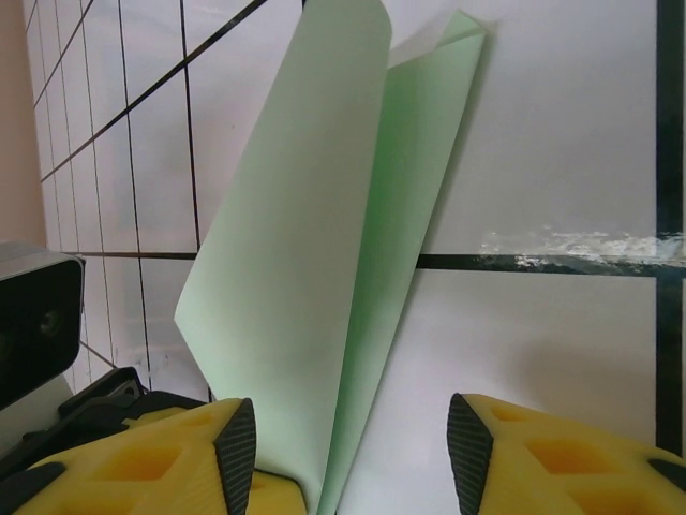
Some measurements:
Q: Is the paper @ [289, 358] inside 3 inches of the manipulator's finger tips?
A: yes
